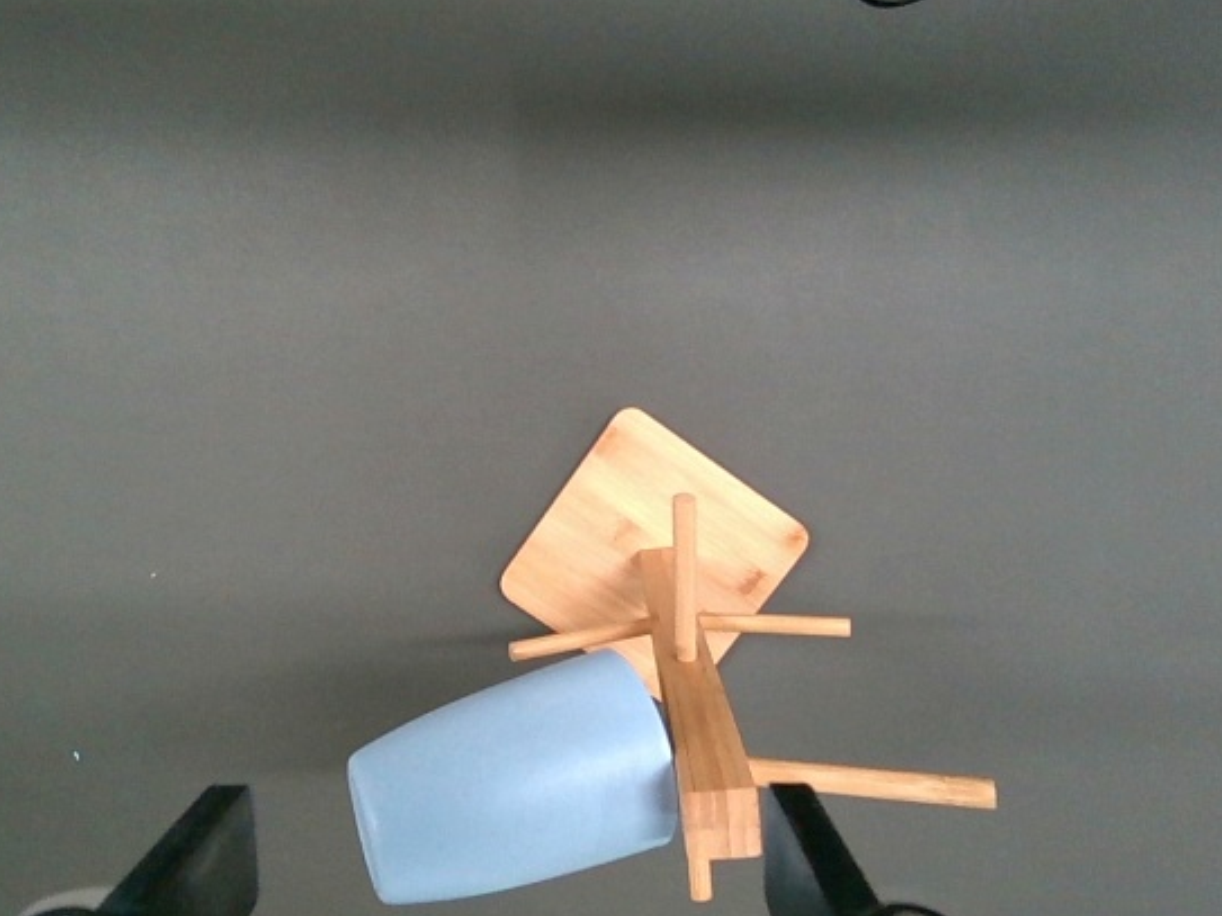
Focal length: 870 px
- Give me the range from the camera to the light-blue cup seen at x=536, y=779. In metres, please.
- 0.295 metres
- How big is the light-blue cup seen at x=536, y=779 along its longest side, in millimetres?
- 110 millimetres
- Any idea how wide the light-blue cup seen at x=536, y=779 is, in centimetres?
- 6.7 centimetres
